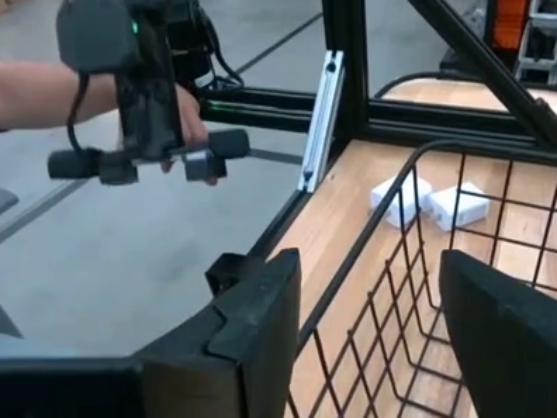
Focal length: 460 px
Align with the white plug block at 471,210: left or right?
The answer is right.
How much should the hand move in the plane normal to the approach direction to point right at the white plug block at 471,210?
Go 12.4 cm right and 10.7 cm down.
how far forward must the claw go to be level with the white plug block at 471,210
Approx. 28.4 cm.
